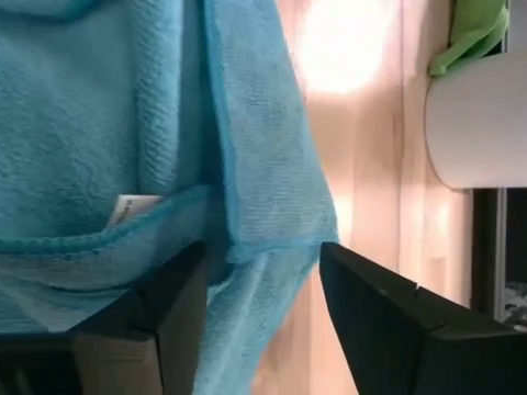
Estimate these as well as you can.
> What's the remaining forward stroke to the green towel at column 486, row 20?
7.9 inches or so.
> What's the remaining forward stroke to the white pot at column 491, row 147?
5.4 inches or so.
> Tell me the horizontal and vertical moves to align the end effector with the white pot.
About 6.2 inches to the right and 0.1 inches up.
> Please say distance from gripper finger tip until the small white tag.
My estimate: 1.8 inches.
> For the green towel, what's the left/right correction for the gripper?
Estimate: 6.9 inches to the right.
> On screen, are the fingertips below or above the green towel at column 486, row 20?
The fingertips appear below the green towel at column 486, row 20 in the image.
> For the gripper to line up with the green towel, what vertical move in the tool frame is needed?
Move 3.4 inches up.
